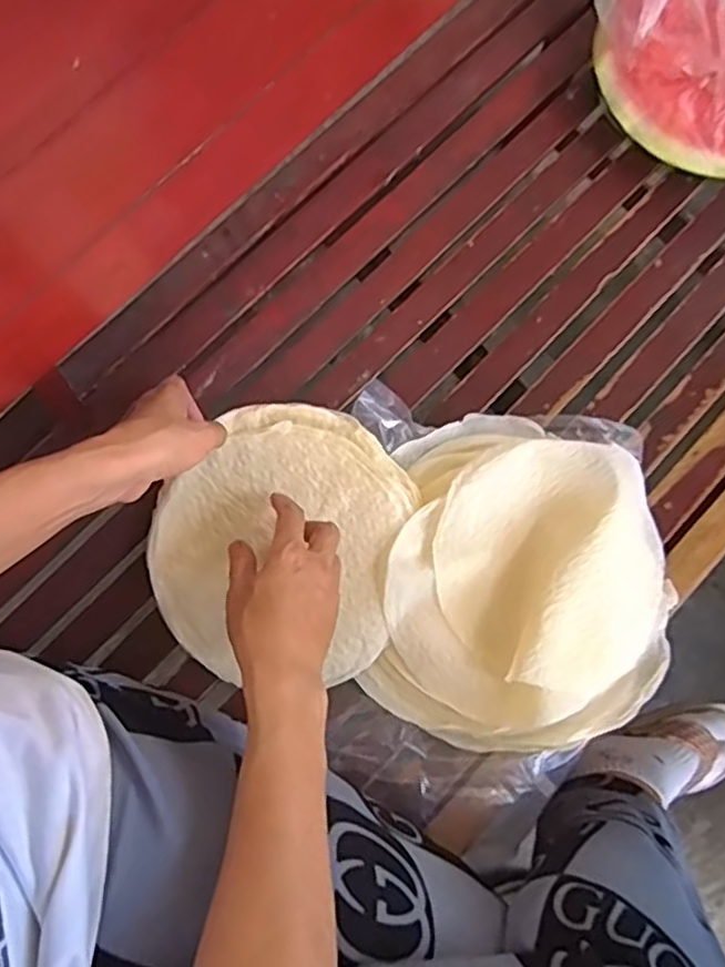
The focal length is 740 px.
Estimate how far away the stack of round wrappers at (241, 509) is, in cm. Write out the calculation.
Opposite edges: (237, 407), (237, 686)
Real span ≈ 21.3 cm
Apparent span = 686 − 407 = 279 px
Depth = focal length × real span ÷ apparent span = 740 × 21.3 ÷ 279 = 56.5 cm
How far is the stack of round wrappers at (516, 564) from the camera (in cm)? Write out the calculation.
Opposite edges: (514, 418), (514, 752)
Real span ≈ 23.9 cm
Apparent span = 752 − 418 = 334 px
Depth = focal length × real span ÷ apparent span = 740 × 23.9 ÷ 334 = 53.0 cm
